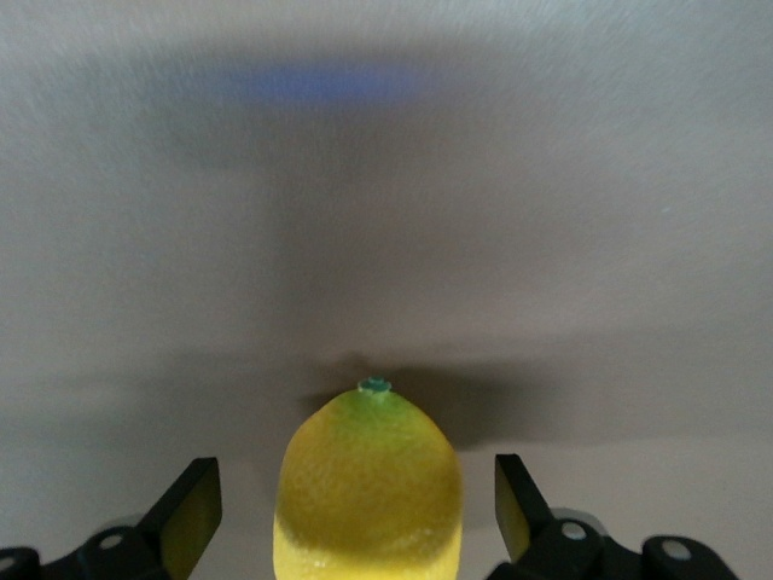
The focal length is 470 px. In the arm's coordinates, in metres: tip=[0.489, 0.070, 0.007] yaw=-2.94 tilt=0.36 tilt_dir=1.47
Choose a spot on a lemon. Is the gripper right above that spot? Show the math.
Lemon: pixel (368, 498)
Spot straight below the gripper: (364, 432)
Offset right in the picture ~ 0.009 m
Offset up in the picture ~ 0.021 m (as if seen from straight overhead; perspective puts the point's pixel below the landing spot)
Picture right, in the arm's axes = (cos(yaw), sin(yaw)) = (cos(-2.94), sin(-2.94)) = (-0.980, -0.200)
Picture up, in the arm's axes = (-sin(yaw), cos(yaw)) = (0.200, -0.980)
Move = offset right * picture right + offset up * picture up = 0.009 * (-0.980, -0.200) + 0.021 * (0.200, -0.980) = (-0.005, -0.022) m
Target = tip + move = (0.489, 0.070) + (-0.005, -0.022) = (0.484, 0.048) m
Distance to move = sqrt((-0.005)**2 + (-0.022)**2) = 0.023 m
Lined up (within 0.02 m)? 0.023 >= 0.02, so no
